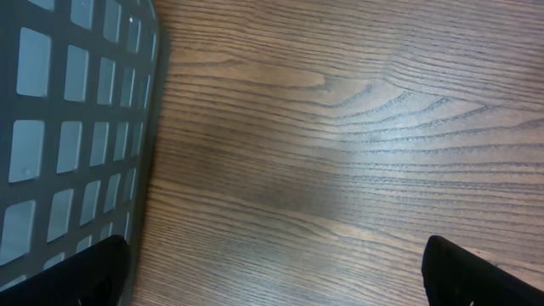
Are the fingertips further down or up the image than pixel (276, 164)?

down

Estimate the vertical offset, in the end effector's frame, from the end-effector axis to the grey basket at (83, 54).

5.6 centimetres up

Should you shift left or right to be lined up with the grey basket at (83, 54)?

left

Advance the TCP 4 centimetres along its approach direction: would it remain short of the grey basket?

yes

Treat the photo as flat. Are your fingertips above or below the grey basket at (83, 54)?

below

